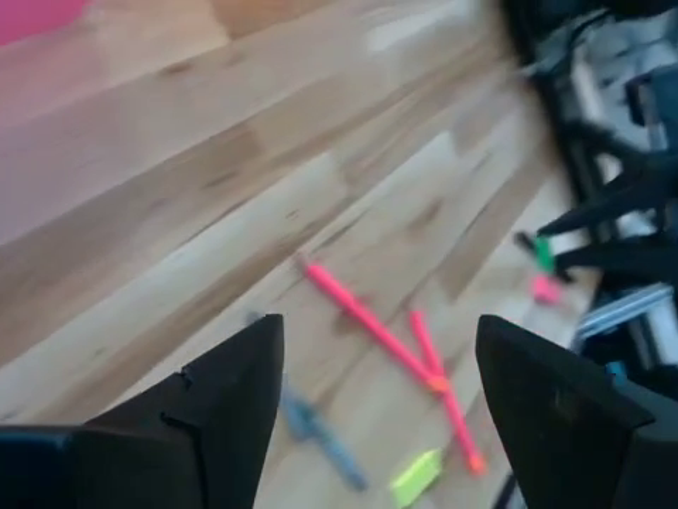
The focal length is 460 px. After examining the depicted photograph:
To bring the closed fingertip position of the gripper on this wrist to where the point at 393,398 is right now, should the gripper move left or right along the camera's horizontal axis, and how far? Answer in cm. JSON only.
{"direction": "right", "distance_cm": 2.9}

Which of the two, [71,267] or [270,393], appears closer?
[270,393]

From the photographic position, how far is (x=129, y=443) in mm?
42

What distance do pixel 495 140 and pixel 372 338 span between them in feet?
0.866

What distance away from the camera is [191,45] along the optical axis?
0.268 meters

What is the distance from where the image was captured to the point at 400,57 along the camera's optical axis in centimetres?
38.7

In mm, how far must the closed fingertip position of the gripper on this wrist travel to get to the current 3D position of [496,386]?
26

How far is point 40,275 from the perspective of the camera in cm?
21.1

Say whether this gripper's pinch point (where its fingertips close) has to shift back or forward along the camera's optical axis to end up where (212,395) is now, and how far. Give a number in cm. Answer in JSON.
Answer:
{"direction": "back", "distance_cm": 4.3}

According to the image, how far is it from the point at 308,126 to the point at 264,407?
0.258m

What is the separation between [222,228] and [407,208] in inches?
6.52

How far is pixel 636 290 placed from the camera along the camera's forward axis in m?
0.596

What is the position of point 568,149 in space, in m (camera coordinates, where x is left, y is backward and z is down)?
(-0.288, -0.567, -0.132)

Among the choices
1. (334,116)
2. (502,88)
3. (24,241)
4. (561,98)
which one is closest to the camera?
(24,241)

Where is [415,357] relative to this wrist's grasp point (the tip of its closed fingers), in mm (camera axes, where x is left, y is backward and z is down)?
(-50, -258, 62)

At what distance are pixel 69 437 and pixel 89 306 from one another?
21.3 centimetres

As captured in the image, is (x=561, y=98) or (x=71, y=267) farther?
(x=561, y=98)

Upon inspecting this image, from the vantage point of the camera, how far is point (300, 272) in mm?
303

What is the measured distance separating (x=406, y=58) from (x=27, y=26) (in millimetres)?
276

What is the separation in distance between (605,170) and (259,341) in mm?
636

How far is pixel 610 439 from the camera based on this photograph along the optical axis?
62 mm

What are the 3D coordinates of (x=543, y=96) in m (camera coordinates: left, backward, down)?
(-0.249, -0.552, -0.192)

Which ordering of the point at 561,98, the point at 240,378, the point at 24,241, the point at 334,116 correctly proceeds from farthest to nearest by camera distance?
the point at 561,98, the point at 334,116, the point at 24,241, the point at 240,378

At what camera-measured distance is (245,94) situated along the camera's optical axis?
0.946ft

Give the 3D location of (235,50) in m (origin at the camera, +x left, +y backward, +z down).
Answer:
(0.064, -0.286, -0.127)

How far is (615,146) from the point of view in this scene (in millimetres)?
528

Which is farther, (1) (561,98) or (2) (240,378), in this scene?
(1) (561,98)
